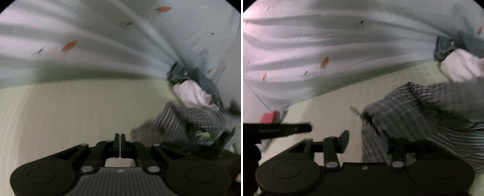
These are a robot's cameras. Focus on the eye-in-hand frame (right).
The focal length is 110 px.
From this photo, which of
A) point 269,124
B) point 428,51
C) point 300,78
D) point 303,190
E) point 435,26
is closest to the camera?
point 303,190

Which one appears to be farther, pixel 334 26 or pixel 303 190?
pixel 334 26

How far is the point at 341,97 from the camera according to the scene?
0.50m

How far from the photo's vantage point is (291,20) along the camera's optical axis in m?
0.34

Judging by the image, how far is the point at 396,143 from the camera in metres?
0.09

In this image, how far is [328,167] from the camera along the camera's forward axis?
0.167 feet

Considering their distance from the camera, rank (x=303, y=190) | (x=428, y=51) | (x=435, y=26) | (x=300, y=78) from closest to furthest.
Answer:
(x=303, y=190)
(x=435, y=26)
(x=428, y=51)
(x=300, y=78)

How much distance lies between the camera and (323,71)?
0.54 meters

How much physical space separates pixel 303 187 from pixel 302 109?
0.65 meters

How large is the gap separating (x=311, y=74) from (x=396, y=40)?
462 mm

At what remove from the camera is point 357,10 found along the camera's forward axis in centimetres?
34.3

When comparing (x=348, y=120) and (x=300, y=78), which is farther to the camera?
(x=300, y=78)

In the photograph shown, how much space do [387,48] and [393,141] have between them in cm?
45.7

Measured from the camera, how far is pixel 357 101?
43.3 cm

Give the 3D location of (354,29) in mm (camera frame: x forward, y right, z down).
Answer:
(409, -40, -323)

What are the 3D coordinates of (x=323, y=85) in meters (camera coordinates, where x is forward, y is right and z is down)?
(0.596, -0.223, -0.102)

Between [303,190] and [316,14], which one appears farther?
[316,14]

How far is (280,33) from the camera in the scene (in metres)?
0.38

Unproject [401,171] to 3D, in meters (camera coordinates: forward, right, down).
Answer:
(0.048, 0.020, 0.035)

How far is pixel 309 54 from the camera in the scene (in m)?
0.48

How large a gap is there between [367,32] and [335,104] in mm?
346

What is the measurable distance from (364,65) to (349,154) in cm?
38.8

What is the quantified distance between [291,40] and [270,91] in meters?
0.49
